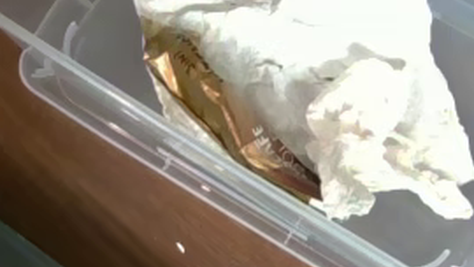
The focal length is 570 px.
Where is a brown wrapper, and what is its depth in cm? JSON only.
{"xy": [183, 74], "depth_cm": 33.8}
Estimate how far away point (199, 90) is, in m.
0.33
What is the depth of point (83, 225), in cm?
34.7
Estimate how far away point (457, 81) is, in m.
0.36
